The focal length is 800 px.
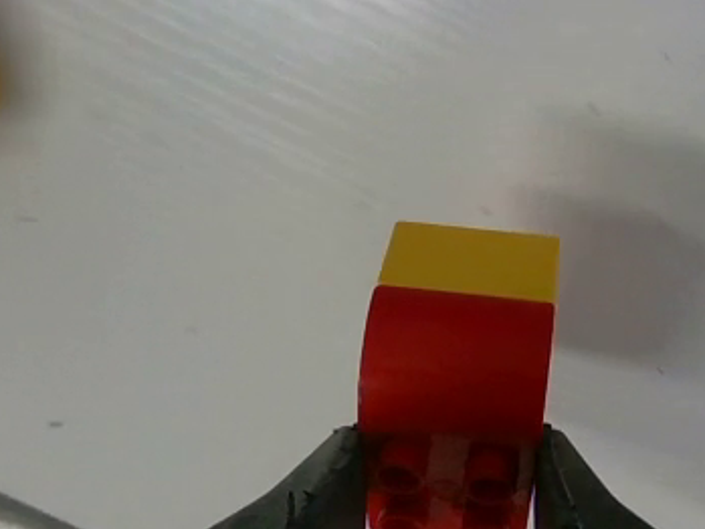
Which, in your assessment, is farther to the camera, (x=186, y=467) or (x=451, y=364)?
(x=186, y=467)

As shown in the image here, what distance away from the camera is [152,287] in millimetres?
253

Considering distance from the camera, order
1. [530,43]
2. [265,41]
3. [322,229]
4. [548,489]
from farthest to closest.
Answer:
[322,229] > [265,41] > [530,43] > [548,489]

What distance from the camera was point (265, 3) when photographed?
0.633 feet

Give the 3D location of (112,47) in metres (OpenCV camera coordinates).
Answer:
(-0.058, -0.053, 0.214)

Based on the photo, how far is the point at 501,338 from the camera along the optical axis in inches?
5.06

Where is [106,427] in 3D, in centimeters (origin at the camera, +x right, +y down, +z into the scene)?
(-8.8, 5.9, 29.8)

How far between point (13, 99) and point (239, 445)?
0.413ft

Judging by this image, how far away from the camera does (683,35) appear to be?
0.528 ft

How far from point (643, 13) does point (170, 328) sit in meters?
0.168

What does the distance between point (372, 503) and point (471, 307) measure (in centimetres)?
4.1

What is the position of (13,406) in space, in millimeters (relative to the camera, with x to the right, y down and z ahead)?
(-124, 54, 311)

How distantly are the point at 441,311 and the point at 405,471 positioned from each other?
30 millimetres

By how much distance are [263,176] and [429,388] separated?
0.338ft

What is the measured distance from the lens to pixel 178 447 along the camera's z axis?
29.0 centimetres

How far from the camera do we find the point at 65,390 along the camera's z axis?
295 millimetres

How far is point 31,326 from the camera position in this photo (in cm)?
28.3

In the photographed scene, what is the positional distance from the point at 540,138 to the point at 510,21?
27 millimetres

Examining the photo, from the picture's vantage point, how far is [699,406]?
20.4 cm

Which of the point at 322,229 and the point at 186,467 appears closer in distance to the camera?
the point at 322,229

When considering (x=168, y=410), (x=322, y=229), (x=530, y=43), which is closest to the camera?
(x=530, y=43)

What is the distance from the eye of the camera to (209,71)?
20.8 cm

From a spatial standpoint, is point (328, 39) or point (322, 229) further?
point (322, 229)
